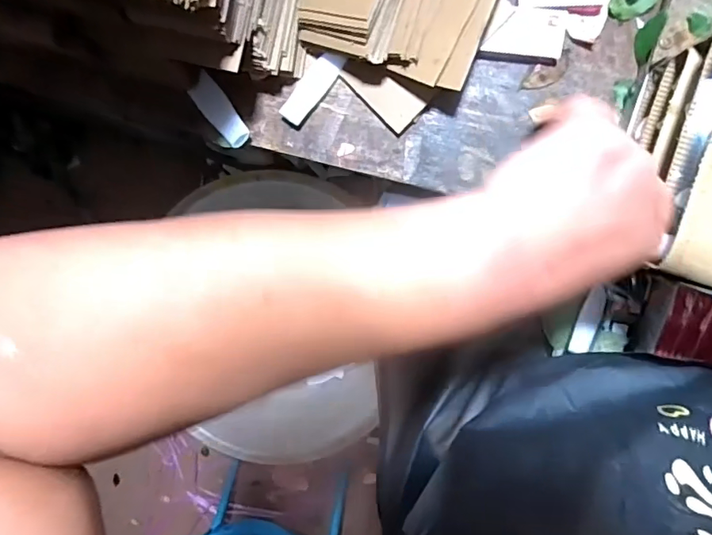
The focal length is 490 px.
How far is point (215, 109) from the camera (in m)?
0.446
